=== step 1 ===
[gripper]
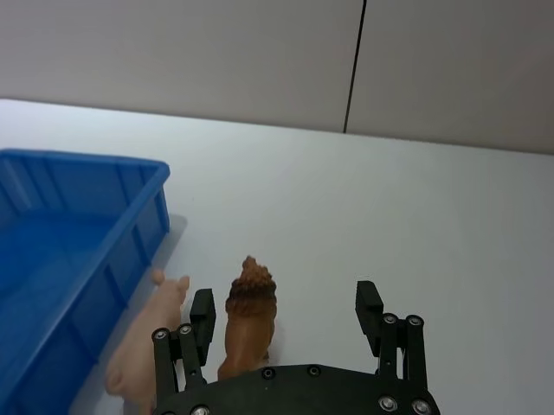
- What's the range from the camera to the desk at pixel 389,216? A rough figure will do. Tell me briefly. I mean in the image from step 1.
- 384 millimetres.
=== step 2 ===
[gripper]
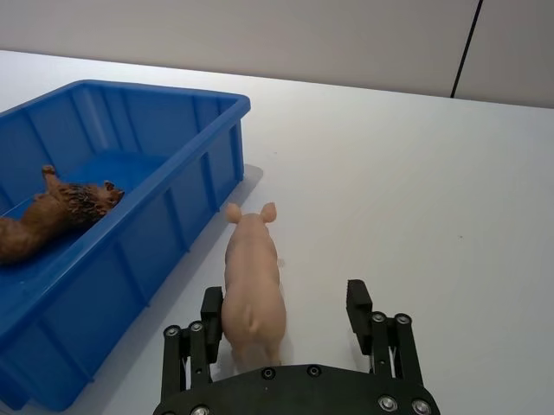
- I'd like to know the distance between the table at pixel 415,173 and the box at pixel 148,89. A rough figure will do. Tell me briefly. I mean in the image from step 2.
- approx 251 millimetres
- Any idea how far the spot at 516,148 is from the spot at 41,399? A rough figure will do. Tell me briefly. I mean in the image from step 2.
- It's about 423 millimetres.
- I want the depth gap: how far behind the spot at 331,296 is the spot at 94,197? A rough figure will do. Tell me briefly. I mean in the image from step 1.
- 55 millimetres.
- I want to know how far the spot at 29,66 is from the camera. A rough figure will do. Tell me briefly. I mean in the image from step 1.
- 568 millimetres.
